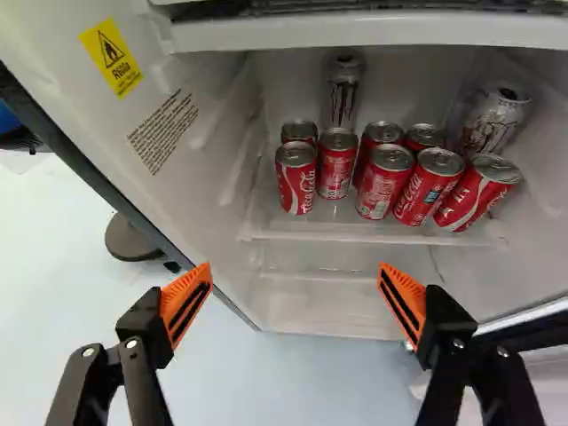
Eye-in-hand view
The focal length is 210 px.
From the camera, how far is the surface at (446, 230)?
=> 12.3 inches
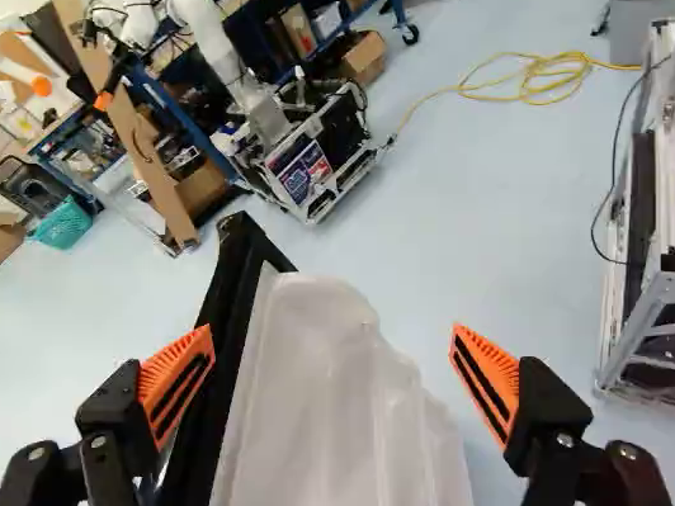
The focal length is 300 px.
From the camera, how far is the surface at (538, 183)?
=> 45.9 inches
